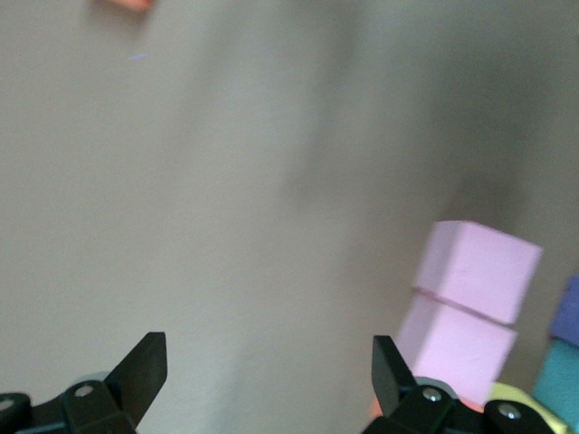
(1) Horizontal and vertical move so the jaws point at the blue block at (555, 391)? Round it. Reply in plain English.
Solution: Needs 9 inches to the right and 4 inches down to point at the blue block at (555, 391).
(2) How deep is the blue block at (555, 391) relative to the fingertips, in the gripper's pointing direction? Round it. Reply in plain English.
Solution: I'd say 5 inches.
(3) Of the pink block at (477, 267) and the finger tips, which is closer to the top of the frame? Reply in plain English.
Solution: The pink block at (477, 267) is closer to the top edge than the finger tips.
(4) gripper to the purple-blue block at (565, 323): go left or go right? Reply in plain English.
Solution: Hmm, right.
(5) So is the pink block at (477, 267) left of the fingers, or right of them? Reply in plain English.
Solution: The pink block at (477, 267)? right.
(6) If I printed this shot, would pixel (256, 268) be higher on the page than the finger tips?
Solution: Yes.
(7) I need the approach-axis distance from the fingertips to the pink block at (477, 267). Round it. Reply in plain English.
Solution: Around 4 inches forward.
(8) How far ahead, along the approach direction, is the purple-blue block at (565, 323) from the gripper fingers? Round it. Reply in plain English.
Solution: Looks like 5 inches.
